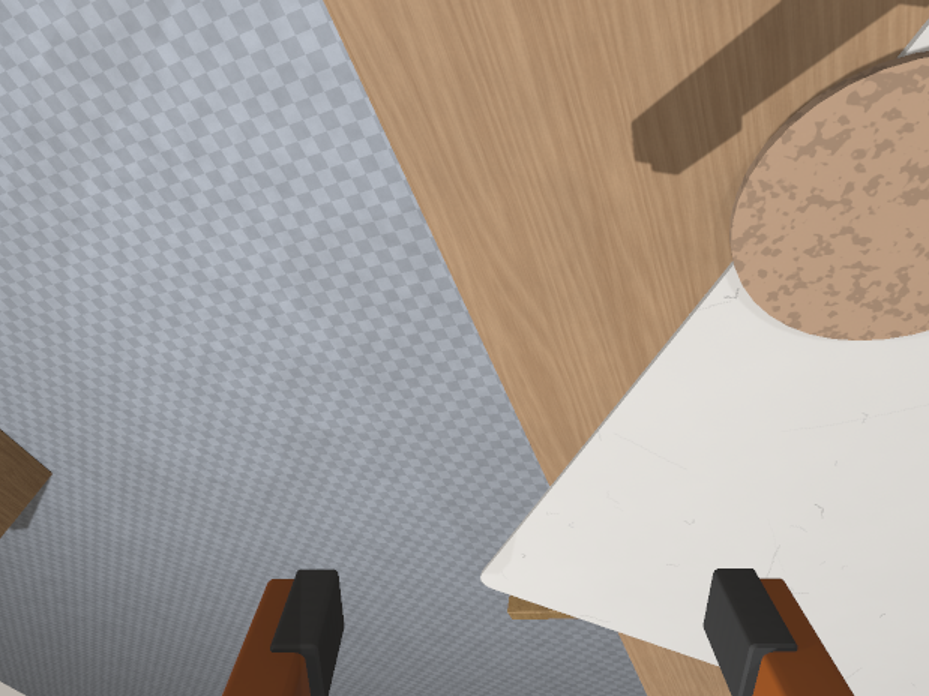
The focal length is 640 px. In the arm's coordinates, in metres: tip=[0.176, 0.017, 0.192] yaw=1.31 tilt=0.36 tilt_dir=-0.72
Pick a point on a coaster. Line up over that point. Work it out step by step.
Coaster: at (914, 194)
Where the gripper would land: (560, 277)
Gap right in the picture ≈ 0.089 m
Gap up in the picture ≈ 0.041 m
Picture right, in the arm's axes = (cos(yaw), sin(yaw)) = (cos(1.31), sin(1.31)) = (0.258, 0.966)
Picture up, in the arm's axes = (-sin(yaw), cos(yaw)) = (-0.966, 0.258)
Move = gap right × picture right + gap up × picture up = 0.089 × (0.258, 0.966) + 0.041 × (-0.966, 0.258) = (-0.017, 0.097) m
New position = tip + move = (0.176, 0.017) + (-0.017, 0.097) = (0.159, 0.114) m
Distance to move = √((-0.017)² + 0.097²) = 0.098 m
Lined up before moving (within 0.02 m)? 0.098 ≥ 0.02, so no
